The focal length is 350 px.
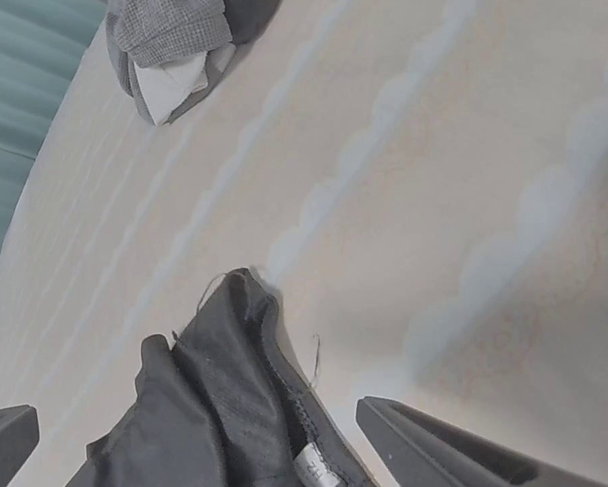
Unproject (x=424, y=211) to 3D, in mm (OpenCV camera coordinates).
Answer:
(46, -12, 136)

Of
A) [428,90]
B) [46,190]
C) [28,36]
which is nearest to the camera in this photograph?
[428,90]

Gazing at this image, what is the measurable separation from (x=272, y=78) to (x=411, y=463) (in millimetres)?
210

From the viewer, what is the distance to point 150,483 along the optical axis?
6.38 inches

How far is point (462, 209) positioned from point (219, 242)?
13.3 centimetres

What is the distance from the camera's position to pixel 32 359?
1.349 ft

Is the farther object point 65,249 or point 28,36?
point 28,36

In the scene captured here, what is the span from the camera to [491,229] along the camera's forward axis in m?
0.120

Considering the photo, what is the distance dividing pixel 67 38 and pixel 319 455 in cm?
156.6

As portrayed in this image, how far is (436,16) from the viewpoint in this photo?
148 mm

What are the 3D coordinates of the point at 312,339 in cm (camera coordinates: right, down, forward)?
(0.5, 4.1, 15.1)

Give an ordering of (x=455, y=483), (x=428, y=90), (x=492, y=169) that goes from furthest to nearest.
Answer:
(x=428, y=90)
(x=492, y=169)
(x=455, y=483)

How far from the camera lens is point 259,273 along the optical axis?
17.9cm

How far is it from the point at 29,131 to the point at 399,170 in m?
1.663

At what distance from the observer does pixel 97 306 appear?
297 millimetres

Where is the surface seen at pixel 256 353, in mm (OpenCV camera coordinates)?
(-20, 49, 153)

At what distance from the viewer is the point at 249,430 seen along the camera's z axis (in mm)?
140

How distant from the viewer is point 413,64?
0.152 m

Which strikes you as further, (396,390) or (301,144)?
(301,144)

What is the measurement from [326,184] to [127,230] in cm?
21.3

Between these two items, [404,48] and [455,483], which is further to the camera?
[404,48]

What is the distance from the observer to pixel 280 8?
22.6 cm
